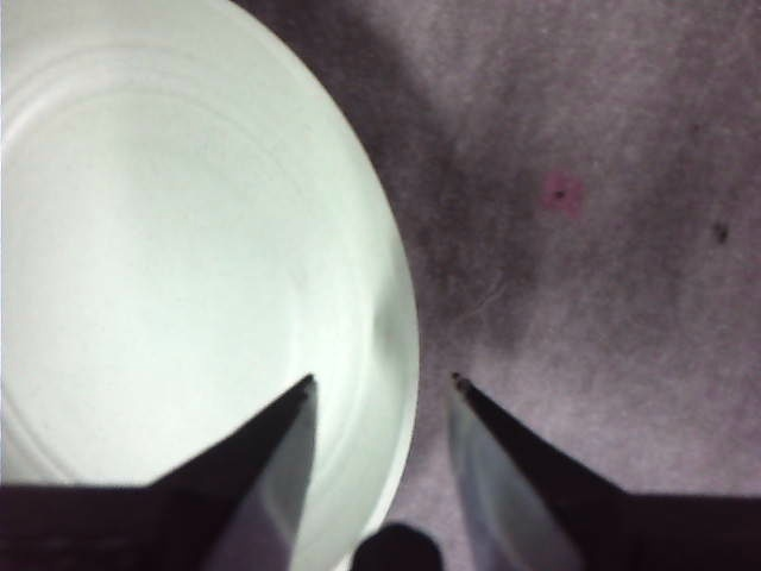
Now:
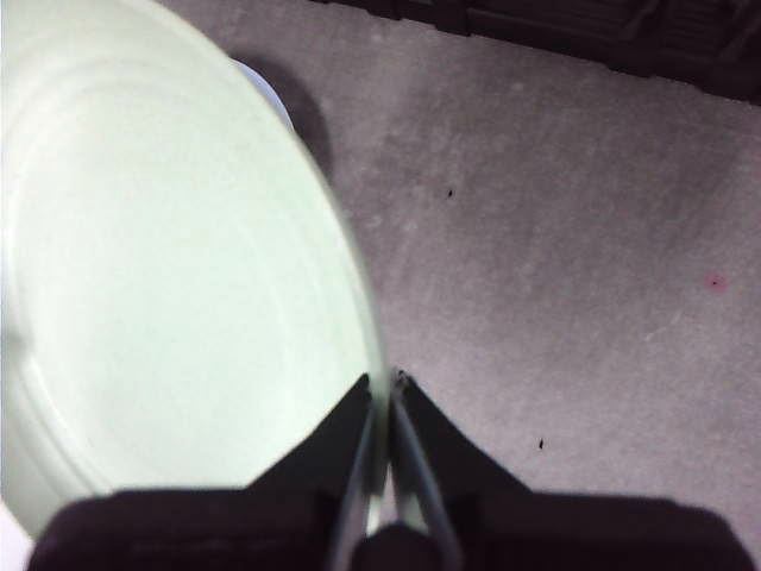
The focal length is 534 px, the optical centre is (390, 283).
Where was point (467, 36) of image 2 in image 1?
out of view
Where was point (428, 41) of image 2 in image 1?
out of view
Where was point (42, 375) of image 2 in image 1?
out of view
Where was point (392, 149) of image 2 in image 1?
out of view
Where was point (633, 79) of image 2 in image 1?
out of view
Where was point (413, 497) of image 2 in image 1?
on the gripper
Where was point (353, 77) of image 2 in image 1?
out of view
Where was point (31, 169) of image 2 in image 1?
out of view
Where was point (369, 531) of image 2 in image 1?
moved
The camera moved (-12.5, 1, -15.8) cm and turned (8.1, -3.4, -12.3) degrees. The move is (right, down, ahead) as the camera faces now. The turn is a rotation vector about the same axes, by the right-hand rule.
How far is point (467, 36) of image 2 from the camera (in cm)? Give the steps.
Match in image 1: out of view, so can't triangulate
Depth by eye ~ 35.0 cm
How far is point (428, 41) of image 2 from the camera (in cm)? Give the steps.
Match in image 1: out of view, so can't triangulate
Depth by eye ~ 36.1 cm
